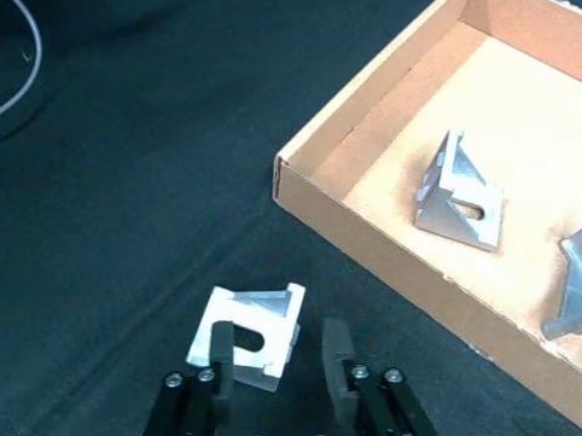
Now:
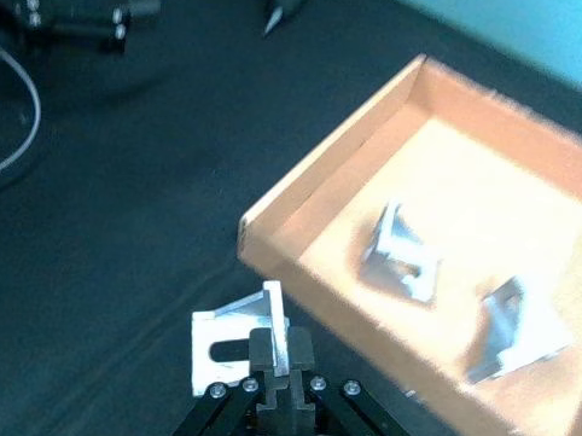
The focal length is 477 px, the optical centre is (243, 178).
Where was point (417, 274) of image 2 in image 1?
[481, 216]
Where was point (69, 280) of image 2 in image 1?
[84, 233]
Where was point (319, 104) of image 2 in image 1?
[358, 26]
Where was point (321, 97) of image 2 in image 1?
[360, 18]
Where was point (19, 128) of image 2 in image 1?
[22, 67]
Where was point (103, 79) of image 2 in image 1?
[112, 9]
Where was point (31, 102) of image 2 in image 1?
[31, 34]
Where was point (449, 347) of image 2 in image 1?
[523, 297]
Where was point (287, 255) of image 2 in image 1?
[329, 198]
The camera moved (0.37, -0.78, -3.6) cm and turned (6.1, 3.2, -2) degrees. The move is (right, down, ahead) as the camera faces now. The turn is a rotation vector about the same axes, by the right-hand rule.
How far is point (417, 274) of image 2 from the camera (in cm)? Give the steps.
In image 1: (481, 216)
Lens distortion: small
Corrected for the turn = (481, 216) rotated by (-6.1, -3.2, 2) degrees = (450, 274)
Shift in x = 450 − 417 = 33 px
Pixels from centre = 450 − 243 = 207 px
Depth = (focal length × move right − pixels from centre × move ahead) ÷ shift = (477 × 0.37 − 207 × (-3.6)) ÷ 33 = (176.49 − (-745.2)) ÷ 33 = 921.69 ÷ 33 = 27.9 cm
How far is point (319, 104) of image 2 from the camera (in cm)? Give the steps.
In image 1: (358, 26)
Lens distortion: small
Corrected for the turn = (358, 26) rotated by (-6.1, -3.2, 2) degrees = (332, 85)
Shift in y = 85 − 104 = -19 px
Pixels from centre = 85 − 178 = -93 px
Depth = (focal length × move down − pixels from centre × move ahead) ÷ shift = (477 × (-0.78) − (-93) × (-3.6)) ÷ (-19) = (-372.06 − 334.8) ÷ (-19) = -706.86 ÷ (-19) = 37.2 cm
